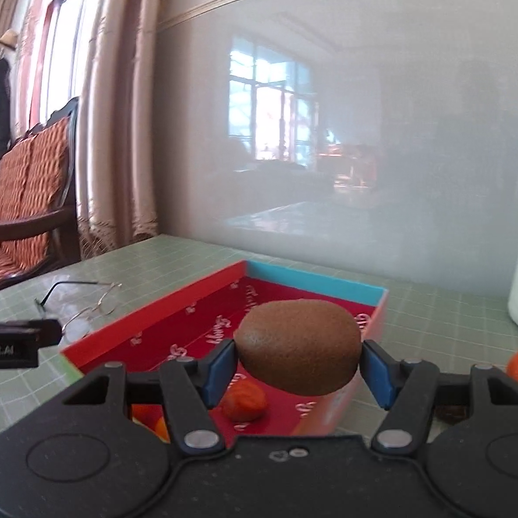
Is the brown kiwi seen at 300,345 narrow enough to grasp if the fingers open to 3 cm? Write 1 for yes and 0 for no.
0
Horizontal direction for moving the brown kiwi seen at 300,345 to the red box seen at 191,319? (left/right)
left
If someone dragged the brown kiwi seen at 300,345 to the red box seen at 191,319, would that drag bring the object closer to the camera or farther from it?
farther
